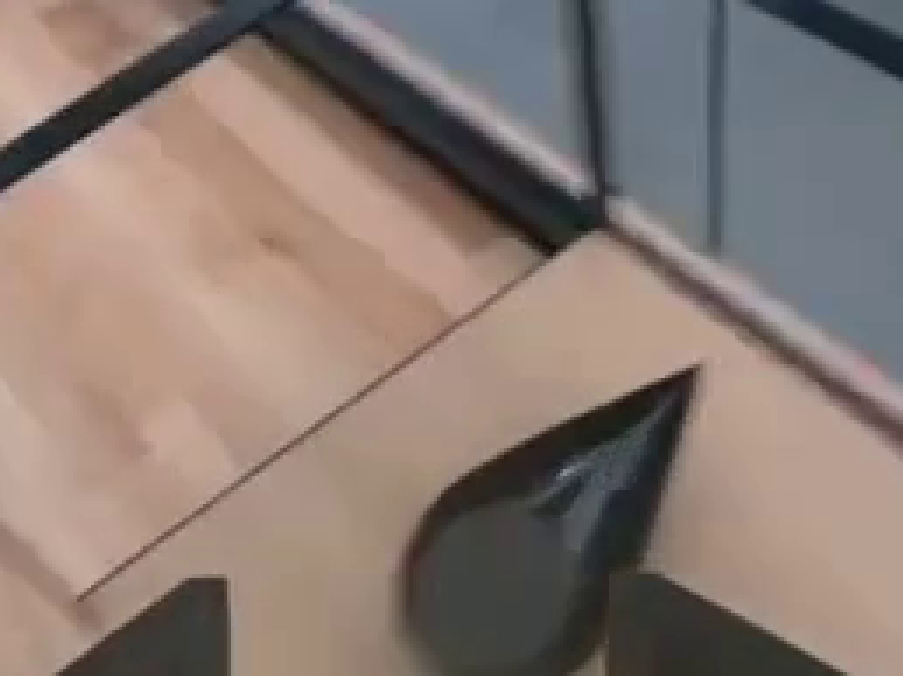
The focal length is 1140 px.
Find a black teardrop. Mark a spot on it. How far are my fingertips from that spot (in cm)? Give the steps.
Where the fingertips would meet: at (433, 623), depth ≈ 10.9 cm
Black teardrop: at (540, 548), depth ≈ 28.1 cm
Ahead = object depth - fingertip depth = 28.1 - 10.9 = 17.2 cm
Right of the fingertips ≈ 4.3 cm
Down from the fingertips ≈ 1.1 cm
Total distance = √(ahead² + right² + down²) = √(17.2² + 4.3² + 1.1²) = 17.8 cm
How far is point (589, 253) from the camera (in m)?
0.36
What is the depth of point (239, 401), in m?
0.41
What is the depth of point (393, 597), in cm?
30.3
